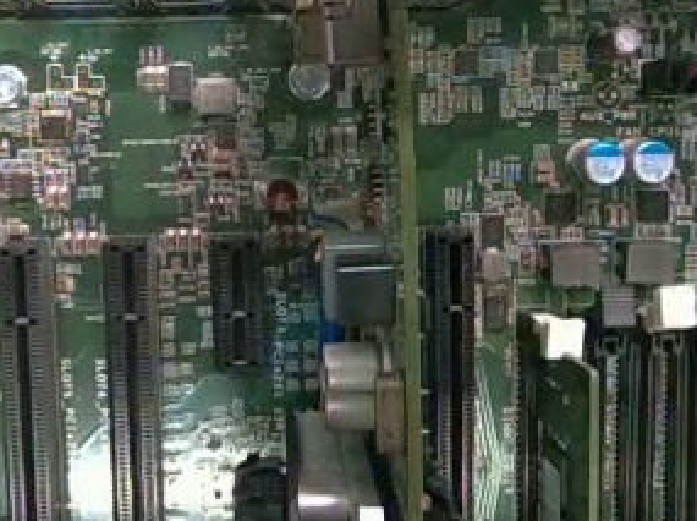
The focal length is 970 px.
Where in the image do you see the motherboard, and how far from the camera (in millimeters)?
[162, 123], 184 millimeters

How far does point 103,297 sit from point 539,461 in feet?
0.296

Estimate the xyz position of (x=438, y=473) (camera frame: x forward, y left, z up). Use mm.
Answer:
(192, -17, -41)

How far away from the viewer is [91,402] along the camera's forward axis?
0.622 feet

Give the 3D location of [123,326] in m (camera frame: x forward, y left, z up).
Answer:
(0.185, 0.044, -0.013)

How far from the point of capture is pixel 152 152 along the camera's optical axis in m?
0.184

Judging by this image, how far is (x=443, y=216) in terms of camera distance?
0.630 ft

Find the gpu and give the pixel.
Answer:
[399,333]

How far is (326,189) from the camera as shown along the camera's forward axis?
7.43 inches

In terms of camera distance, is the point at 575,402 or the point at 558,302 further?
the point at 558,302

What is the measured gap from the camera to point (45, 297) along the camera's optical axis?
18.2 cm

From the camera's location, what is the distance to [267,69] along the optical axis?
184 mm

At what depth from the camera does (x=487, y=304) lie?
195 millimetres

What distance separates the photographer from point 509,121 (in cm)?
19.1

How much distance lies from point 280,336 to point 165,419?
28 millimetres

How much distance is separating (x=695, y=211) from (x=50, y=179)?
12.8 centimetres
